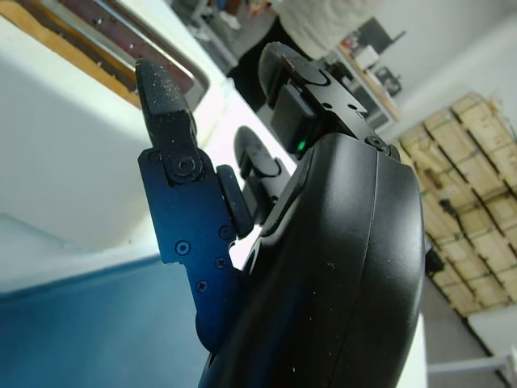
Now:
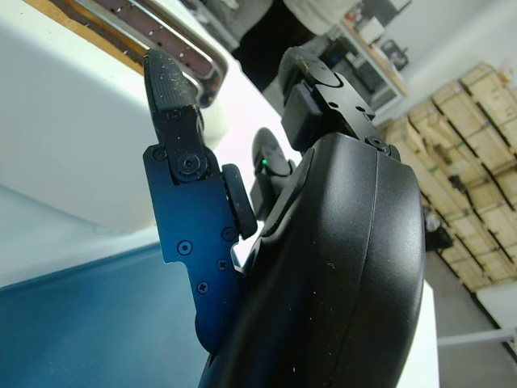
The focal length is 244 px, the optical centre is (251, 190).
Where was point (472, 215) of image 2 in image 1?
[462, 239]
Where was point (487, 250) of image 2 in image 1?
[478, 275]
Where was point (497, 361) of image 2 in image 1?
out of view
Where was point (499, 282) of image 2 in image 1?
[490, 308]
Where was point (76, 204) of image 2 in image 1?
[41, 218]
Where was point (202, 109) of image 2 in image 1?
hidden
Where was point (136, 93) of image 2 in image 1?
[99, 106]
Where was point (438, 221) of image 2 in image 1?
[429, 244]
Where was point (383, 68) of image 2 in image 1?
[376, 93]
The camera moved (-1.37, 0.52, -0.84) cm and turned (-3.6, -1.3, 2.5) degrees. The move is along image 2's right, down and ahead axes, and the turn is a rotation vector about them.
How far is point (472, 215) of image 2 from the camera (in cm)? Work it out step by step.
Same point in image 1: (462, 239)
Lens distortion: small
With the camera's turn undone = (462, 239) rotated by (3.6, 1.3, -2.5) degrees = (471, 215)
Disparity in x = 471 − 472 = -1 px, too small to triangulate
Estimated depth ≈ 268.2 cm
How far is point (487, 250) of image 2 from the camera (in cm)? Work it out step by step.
Same point in image 1: (478, 275)
Lens distortion: small
With the camera's turn undone = (478, 275) rotated by (3.6, 1.3, -2.5) degrees = (487, 250)
Disparity in x = 487 − 487 = 0 px, too small to triangulate
Estimated depth ≈ 264.2 cm
